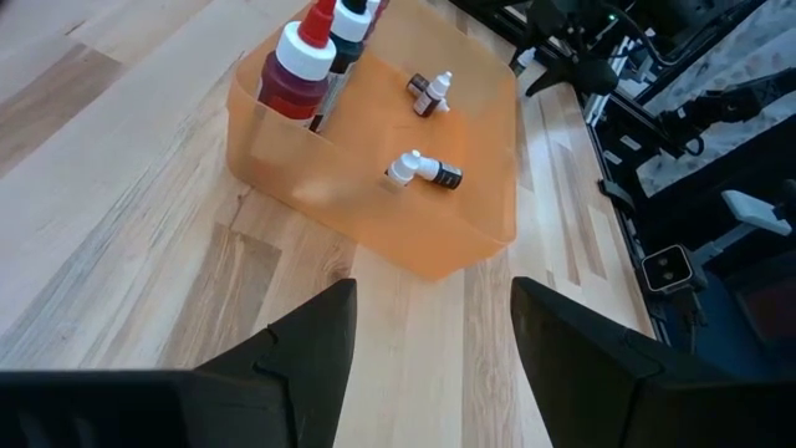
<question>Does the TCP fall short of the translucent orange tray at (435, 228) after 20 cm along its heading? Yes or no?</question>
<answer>No.</answer>
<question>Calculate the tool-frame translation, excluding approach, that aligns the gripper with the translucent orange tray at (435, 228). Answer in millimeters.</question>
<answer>Right 10 mm; down 27 mm.</answer>
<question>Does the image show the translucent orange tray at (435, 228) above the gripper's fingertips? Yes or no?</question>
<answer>Yes.</answer>
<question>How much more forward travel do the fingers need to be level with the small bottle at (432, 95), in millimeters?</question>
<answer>About 306 mm.</answer>
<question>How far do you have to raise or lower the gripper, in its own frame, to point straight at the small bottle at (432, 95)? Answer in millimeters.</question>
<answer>Up 43 mm.</answer>
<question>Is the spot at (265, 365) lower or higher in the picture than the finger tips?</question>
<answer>Lower.</answer>
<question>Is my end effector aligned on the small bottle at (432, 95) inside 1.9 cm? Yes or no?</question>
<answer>No.</answer>
